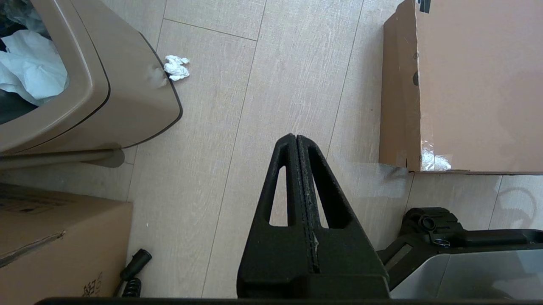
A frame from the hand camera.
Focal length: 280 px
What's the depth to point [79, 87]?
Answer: 12.4 inches
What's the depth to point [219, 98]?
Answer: 25.8 inches
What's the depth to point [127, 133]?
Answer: 20.8 inches
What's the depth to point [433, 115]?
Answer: 18.9 inches
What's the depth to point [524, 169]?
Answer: 18.9 inches
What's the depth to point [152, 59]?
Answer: 22.7 inches
